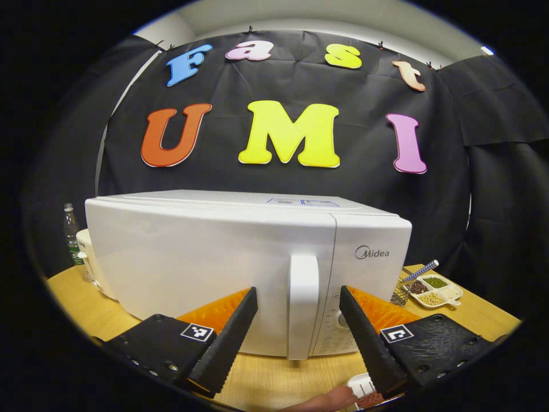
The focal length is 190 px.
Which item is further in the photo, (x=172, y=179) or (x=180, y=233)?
(x=172, y=179)

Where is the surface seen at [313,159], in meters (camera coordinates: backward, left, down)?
(-0.555, -0.121, -0.167)

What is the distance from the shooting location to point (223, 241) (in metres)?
0.131

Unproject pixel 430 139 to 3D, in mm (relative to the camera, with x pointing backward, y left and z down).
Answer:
(-482, -602, -311)

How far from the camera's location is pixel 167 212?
0.437 feet

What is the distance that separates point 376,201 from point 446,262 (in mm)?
510

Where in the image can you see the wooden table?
(266, 383)

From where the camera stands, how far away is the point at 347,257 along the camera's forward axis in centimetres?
12.2

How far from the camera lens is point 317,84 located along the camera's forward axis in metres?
0.535

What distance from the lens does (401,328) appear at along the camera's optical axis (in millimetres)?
54

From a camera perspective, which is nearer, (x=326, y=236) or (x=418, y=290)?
(x=326, y=236)

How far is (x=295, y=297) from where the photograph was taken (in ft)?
0.349

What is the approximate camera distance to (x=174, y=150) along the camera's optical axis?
567mm

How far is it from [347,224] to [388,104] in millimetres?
710

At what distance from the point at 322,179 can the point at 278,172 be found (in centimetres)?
14.2

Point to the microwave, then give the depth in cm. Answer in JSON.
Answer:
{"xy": [215, 257], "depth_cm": 13.3}

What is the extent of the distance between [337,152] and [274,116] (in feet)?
0.843

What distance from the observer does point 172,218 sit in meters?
0.132

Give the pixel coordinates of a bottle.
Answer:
(72,234)
